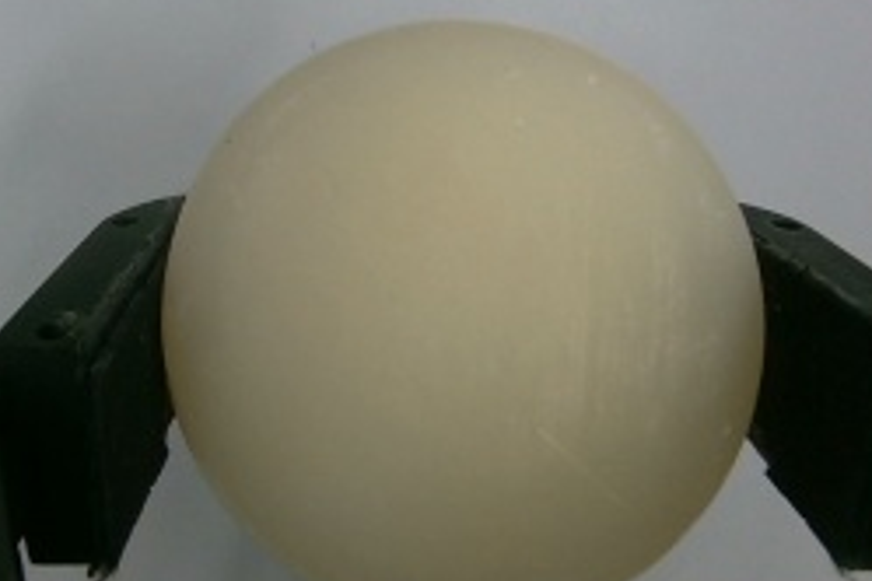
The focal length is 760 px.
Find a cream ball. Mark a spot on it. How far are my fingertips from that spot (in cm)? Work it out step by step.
Where the fingertips would meet: pixel (443, 250), depth ≈ 11.4 cm
Cream ball: pixel (464, 320), depth ≈ 7.1 cm
Forward = object depth − fingertip depth = 7.1 − 11.4 = -4.3 cm
Right of the fingertips ≈ -0.2 cm
Down from the fingertips ≈ 0.4 cm
Total distance = √(forward² + right² + down²) = √((-4.3)² + (-0.2)² + 0.4²) = 4.3 cm
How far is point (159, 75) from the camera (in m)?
0.156
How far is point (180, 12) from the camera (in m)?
0.159
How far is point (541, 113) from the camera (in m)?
0.077
